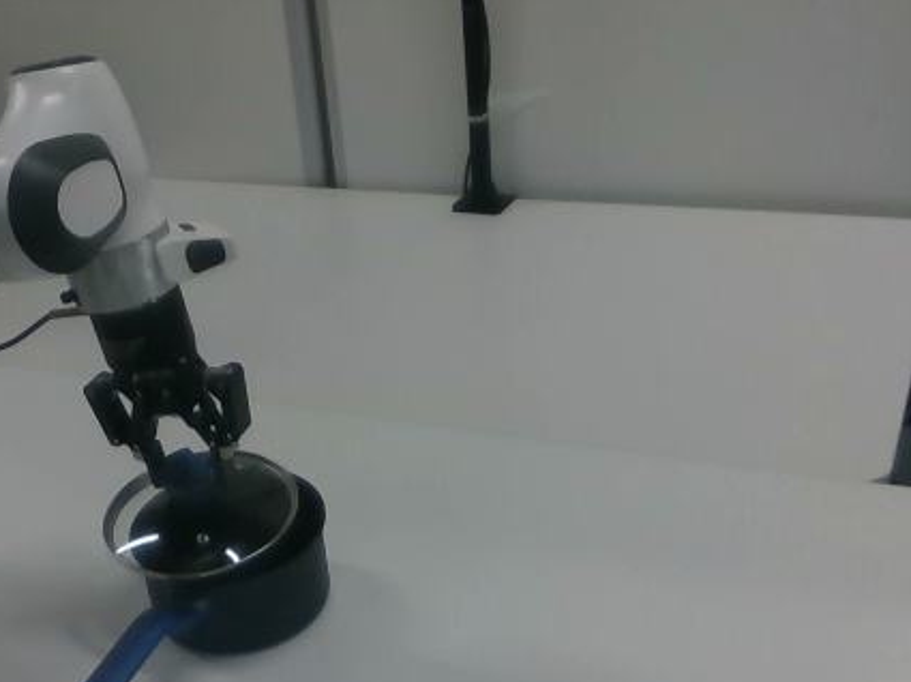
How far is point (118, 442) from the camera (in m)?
1.092
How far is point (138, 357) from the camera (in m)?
1.005
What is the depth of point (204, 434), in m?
1.052
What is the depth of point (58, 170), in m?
0.865
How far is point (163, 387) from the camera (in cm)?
103.2
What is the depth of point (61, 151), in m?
0.876
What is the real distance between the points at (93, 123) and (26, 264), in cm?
12.0
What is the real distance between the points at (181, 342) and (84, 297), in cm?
8.3
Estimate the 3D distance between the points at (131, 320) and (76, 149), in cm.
15.0
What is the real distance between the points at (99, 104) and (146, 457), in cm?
30.1
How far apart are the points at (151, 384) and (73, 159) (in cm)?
22.3
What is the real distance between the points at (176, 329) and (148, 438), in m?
0.121
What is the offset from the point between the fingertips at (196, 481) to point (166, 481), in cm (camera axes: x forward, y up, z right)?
1.2, 0.0, -2.7
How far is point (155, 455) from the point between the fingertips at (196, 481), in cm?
4.1
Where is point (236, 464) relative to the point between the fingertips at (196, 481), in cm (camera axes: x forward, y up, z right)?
-2.3, 1.4, 3.5
